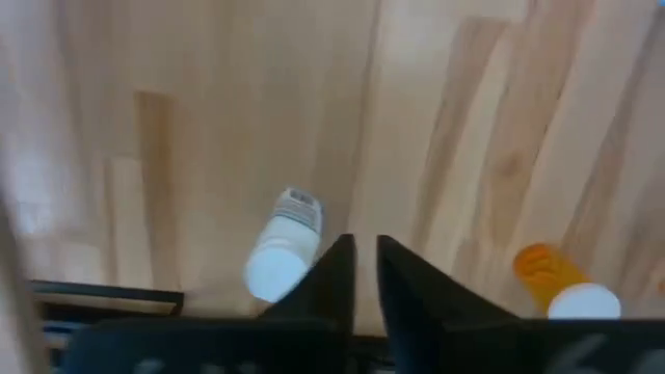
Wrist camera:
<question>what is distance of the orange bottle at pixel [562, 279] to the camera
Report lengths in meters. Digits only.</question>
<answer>0.242</answer>
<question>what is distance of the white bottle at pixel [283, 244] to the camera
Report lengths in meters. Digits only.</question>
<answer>0.200</answer>
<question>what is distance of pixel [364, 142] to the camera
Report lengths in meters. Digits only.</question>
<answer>0.253</answer>
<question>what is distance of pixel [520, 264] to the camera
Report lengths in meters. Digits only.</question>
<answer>0.284</answer>
